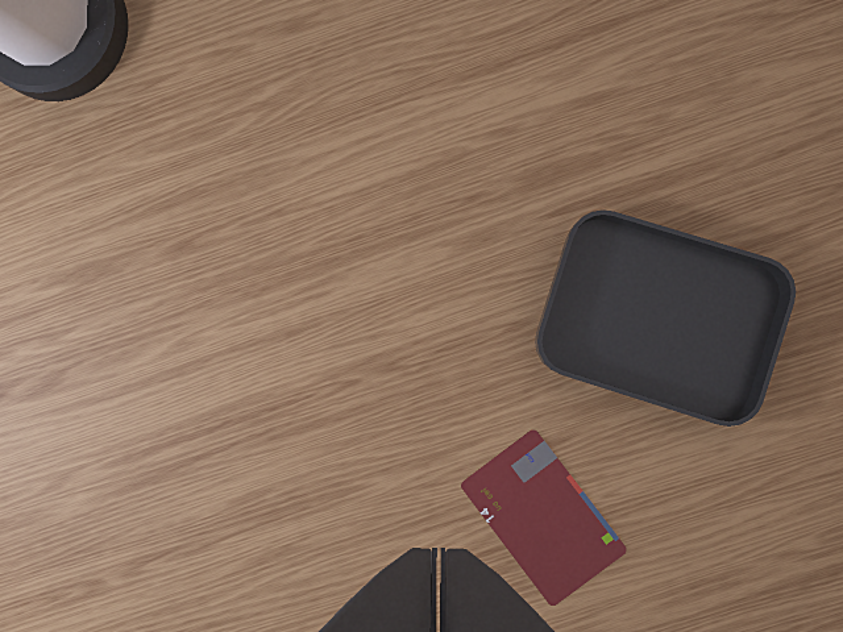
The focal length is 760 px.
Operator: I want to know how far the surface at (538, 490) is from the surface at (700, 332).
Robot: 0.127 m
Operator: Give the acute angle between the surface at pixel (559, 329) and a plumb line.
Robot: 90 degrees
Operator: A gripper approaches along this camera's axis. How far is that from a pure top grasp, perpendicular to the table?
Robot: 5 degrees
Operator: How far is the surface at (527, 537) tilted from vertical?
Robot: 90 degrees
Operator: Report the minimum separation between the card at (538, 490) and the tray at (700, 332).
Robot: 0.035 m
